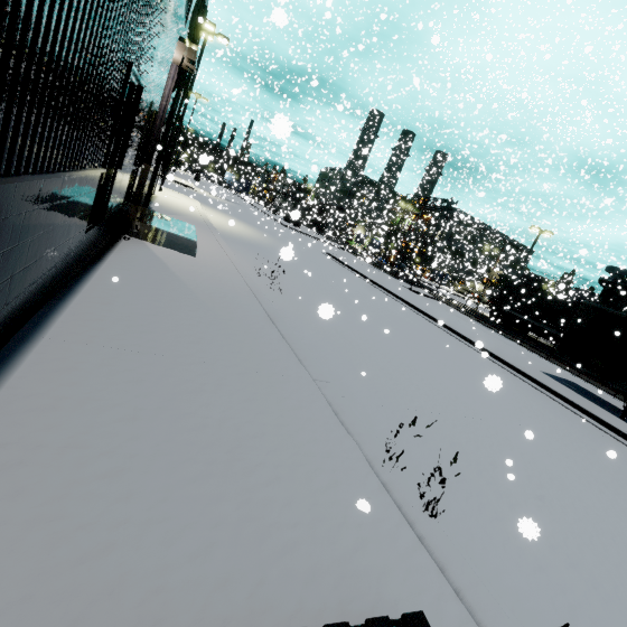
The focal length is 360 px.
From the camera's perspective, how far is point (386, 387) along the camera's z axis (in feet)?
24.2

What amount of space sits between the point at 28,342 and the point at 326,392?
3.63 meters

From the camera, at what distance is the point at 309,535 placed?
2.90 m

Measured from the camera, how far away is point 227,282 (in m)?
9.08

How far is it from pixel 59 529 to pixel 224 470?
1.21 m

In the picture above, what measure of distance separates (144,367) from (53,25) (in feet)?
10.2

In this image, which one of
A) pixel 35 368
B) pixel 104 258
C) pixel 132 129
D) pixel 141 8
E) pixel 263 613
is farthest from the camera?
pixel 104 258

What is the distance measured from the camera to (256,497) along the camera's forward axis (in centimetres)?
306

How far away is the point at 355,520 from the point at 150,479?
178cm

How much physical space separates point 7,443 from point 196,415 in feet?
4.83

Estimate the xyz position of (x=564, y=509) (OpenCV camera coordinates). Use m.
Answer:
(3.92, 3.05, 5.50)

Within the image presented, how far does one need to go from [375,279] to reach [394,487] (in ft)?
75.0

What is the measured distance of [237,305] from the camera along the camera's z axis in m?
7.71

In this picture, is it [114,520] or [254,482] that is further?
[254,482]

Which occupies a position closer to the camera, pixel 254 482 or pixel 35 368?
pixel 254 482

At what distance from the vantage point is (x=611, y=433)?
11.2 metres

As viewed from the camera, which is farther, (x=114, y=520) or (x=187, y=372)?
(x=187, y=372)

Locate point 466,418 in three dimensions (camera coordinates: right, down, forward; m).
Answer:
(3.26, 2.22, 7.55)

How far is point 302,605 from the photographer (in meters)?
2.39

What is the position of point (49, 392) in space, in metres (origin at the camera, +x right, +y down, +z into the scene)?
(-2.33, 0.70, 3.27)

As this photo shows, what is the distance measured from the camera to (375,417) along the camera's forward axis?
595 cm

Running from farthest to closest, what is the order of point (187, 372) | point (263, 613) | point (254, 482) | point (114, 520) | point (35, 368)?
point (187, 372), point (35, 368), point (254, 482), point (114, 520), point (263, 613)

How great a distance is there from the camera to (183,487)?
9.44 feet
